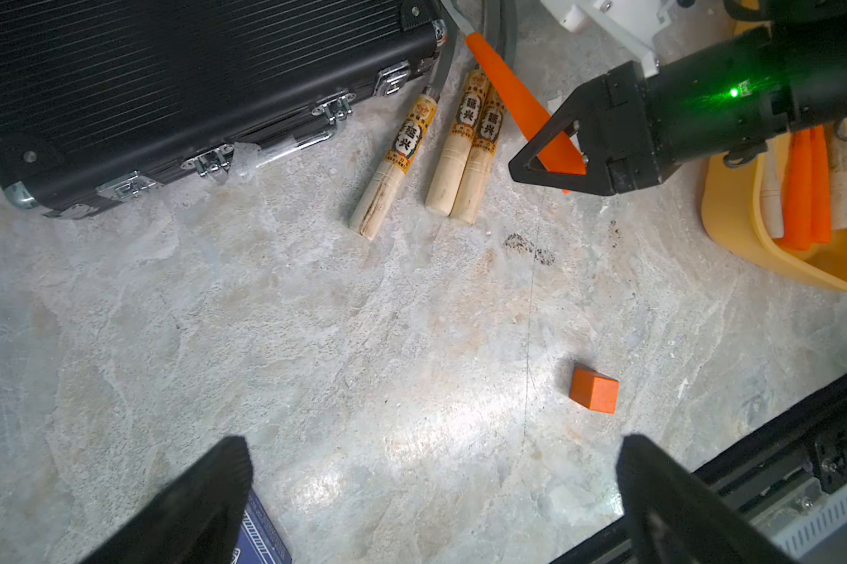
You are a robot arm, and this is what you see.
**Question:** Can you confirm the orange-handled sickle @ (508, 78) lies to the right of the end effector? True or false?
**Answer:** True

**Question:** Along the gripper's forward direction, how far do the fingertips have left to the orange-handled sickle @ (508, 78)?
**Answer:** 24.9 centimetres

